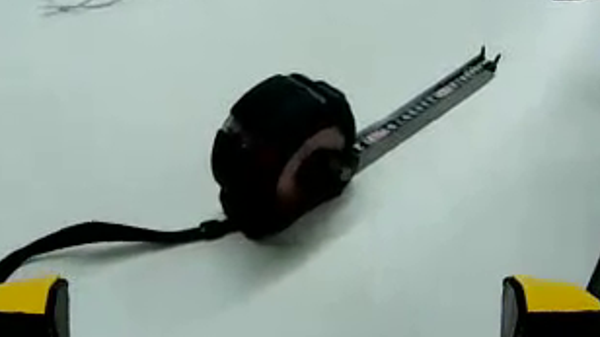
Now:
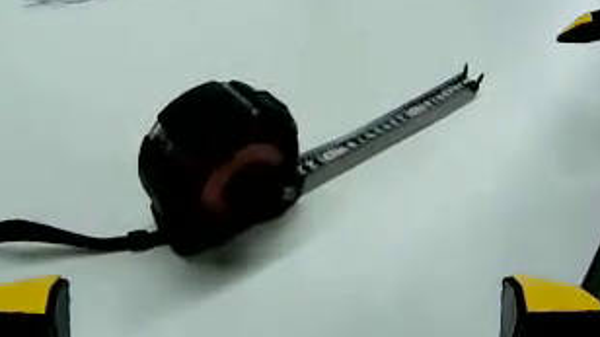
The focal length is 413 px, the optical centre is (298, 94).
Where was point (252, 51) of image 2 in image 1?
[282, 45]
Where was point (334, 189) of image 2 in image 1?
[380, 169]
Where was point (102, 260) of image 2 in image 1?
[176, 251]
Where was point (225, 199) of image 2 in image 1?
[295, 185]
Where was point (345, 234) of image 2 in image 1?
[397, 209]
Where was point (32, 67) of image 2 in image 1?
[65, 74]
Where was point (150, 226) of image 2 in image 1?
[220, 216]
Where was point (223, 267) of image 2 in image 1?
[292, 248]
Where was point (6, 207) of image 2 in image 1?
[67, 213]
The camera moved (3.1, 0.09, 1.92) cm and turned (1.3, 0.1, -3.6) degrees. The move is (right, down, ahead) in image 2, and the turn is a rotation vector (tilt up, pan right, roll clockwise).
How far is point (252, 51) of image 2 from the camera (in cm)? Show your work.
Match in image 1: (282, 45)
Lens distortion: small
Without the rotation = (282, 45) rotated by (-1.3, -0.1, 3.6) degrees = (284, 54)
Parallax in x = 284 - 252 = 32 px
Pixels from centre = 284 - 298 = -14 px
Depth = (focal length × move right - pixels from centre × move ahead) / parallax = (413 × 3.1 - (-14) × 1.92) / 32 = (1280.3 - (-26.88)) / 32 = 1307.18 / 32 = 40.8 cm
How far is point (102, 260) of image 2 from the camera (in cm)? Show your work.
Match in image 1: (176, 251)
Lens distortion: too large to triangulate
Depth ≈ 19.4 cm
